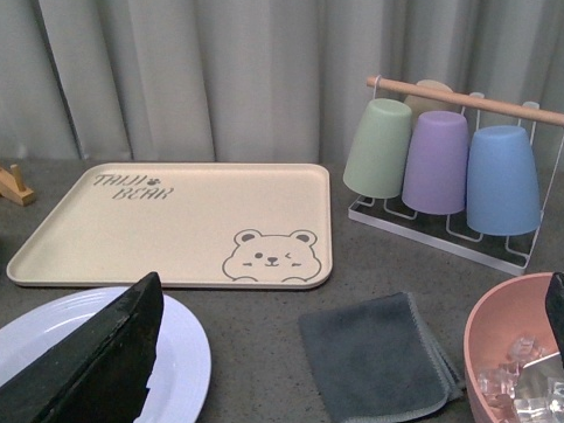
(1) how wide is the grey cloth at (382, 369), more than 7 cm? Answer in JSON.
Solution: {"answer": true}
